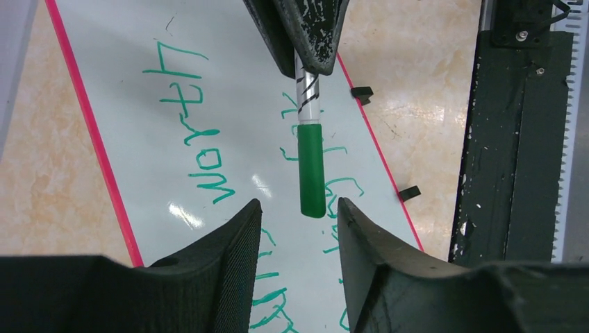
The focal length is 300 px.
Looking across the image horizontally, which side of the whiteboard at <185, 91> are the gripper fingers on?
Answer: Right
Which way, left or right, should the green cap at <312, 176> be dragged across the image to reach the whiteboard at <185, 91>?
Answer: Left
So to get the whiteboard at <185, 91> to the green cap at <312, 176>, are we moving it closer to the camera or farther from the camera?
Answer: Closer
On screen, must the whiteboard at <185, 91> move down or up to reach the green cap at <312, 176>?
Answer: Down
